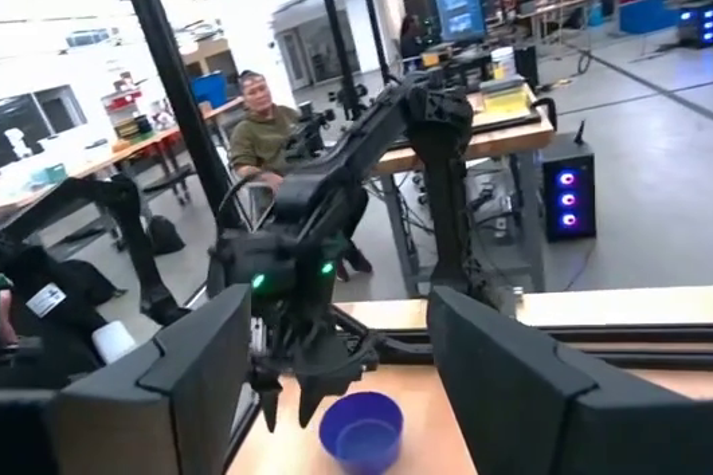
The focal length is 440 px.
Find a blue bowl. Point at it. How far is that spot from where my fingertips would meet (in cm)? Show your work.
Where the fingertips would meet: at (345, 307), depth ≈ 10.9 cm
Blue bowl: at (363, 420), depth ≈ 64.5 cm
Forward = object depth - fingertip depth = 64.5 - 10.9 = 53.6 cm
Right of the fingertips ≈ 7.9 cm
Down from the fingertips ≈ 26.0 cm
Straight-line distance = sqrt(forward^2 + right^2 + down^2) = sqrt(53.6^2 + 7.9^2 + 26.0^2) = 60.1 cm
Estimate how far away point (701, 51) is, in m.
4.600
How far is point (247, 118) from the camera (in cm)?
261.9
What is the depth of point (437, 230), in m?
0.619
